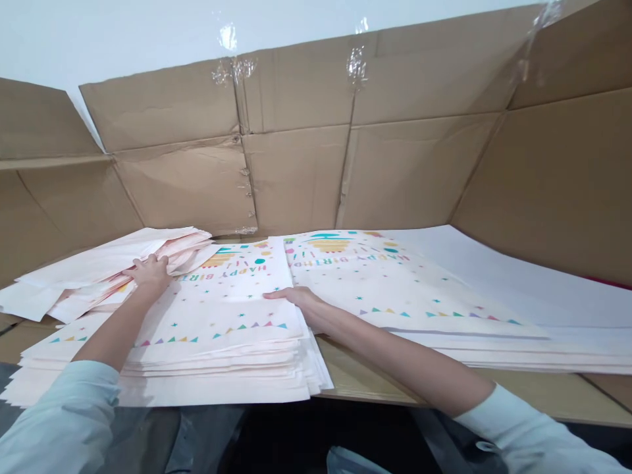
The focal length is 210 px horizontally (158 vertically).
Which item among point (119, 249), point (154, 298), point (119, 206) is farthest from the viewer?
point (119, 206)

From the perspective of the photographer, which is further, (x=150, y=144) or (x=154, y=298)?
(x=150, y=144)

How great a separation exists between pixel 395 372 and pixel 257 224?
608mm

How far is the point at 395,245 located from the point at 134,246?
0.735 meters

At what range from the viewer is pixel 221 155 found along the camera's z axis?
0.566m

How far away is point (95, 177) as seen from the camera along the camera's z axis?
452mm

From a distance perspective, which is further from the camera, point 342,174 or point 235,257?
point 342,174

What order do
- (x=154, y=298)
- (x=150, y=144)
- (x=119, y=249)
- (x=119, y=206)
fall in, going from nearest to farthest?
(x=154, y=298)
(x=119, y=249)
(x=150, y=144)
(x=119, y=206)

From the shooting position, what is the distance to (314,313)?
1.052 ft

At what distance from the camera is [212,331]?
273mm

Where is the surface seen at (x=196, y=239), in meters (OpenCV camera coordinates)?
(-0.378, 0.010, 0.589)

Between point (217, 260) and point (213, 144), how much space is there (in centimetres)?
46.1

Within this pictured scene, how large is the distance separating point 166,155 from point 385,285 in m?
0.745

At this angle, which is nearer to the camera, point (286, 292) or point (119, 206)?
point (286, 292)

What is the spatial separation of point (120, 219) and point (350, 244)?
80.2cm

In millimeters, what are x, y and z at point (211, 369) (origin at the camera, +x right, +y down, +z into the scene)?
(-123, 216, 226)

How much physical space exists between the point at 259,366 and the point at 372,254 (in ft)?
1.523

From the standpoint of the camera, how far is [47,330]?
0.830 feet

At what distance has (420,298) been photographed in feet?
1.440

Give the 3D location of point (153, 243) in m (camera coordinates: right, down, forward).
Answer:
(-0.435, 0.026, 0.460)

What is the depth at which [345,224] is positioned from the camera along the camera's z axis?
2.651ft

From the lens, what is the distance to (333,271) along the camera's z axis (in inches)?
21.46

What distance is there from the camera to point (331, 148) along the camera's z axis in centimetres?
63.7
